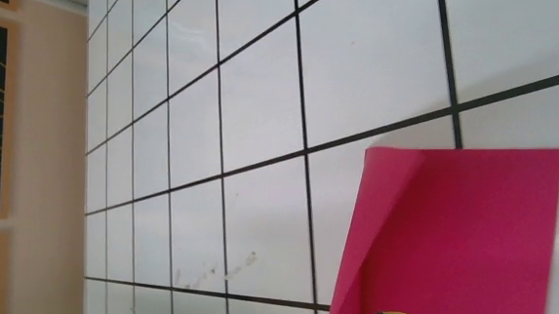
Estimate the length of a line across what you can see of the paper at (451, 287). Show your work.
Actual size: about 10.3 cm
Opposite edges: (339, 273), (544, 300)
Apparent size = sqrt((544 - 339)^2 + (300 - 273)^2) = 207 px
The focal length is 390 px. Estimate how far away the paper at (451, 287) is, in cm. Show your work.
Distance from the camera = focal length * actual size / apparent size = 390 * 10.3 / 207 = 19.4 cm
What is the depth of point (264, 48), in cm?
29.3
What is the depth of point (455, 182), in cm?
18.1
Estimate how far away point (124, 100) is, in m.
0.512
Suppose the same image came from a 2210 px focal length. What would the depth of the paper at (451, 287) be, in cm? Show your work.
Distance from the camera = focal length * actual size / apparent size = 2210 * 10.3 / 207 = 110.0 cm
